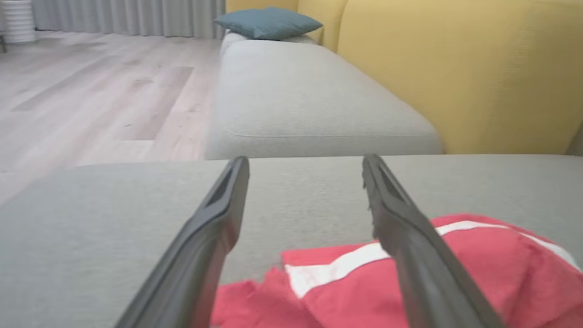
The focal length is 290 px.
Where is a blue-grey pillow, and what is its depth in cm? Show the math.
Location: (268, 22)
Edges: (216, 20), (322, 27)
Span in pixels = sqrt((322 - 216)^2 + (27 - 20)^2) = 106 px
True span ≈ 64.3 cm
Depth = focal length * true span / span in pixels = 290 * 64.3 / 106 = 175.9 cm
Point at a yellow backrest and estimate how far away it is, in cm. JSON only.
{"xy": [472, 60], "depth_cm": 67.9}
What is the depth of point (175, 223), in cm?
31.2
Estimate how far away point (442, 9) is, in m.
0.808
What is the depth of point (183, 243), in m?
0.070
